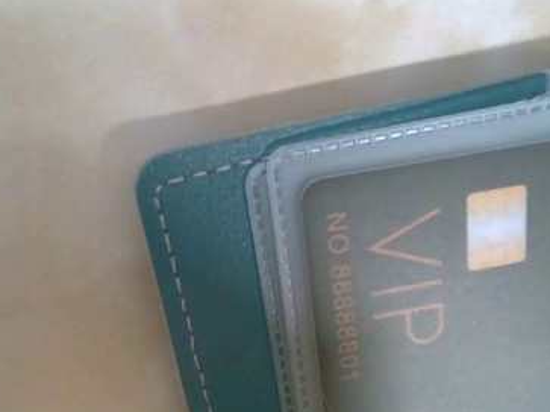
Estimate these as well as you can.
**What is the distance between the camera and the spot at x=315, y=164? Round it.**
8 centimeters.

**Camera distance of the grey credit card located at x=485, y=352? Round it.**
9 centimeters.

**What's the range from the camera to the card holder located at x=209, y=352? Round it.**
8 centimeters.

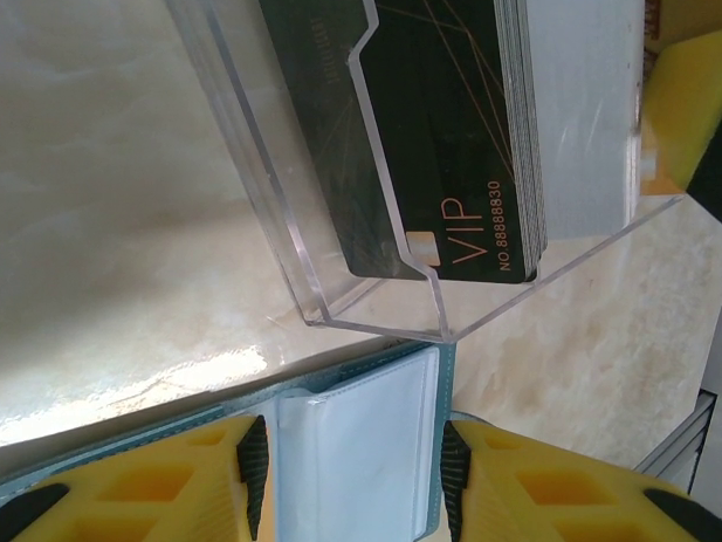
**What is the distance between the camera and the spot at x=694, y=273? Round it.**
38 centimeters.

**Camera distance of the dark VIP card located at x=441, y=128? Round it.**
11 centimeters.

**What's the range from the camera to the spot at x=440, y=28? Round it.**
9 centimeters.

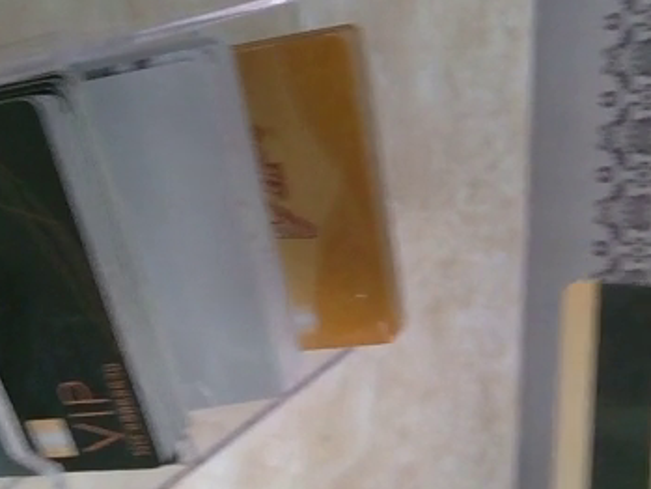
**What is the distance between the camera and the dark VIP card located at x=38, y=295? Round it.**
15 centimeters.

**Camera distance of the grey card located at x=176, y=223? Round it.**
17 centimeters.

**What's the range from the camera to the orange card located at x=325, y=183? Round it.**
19 centimeters.

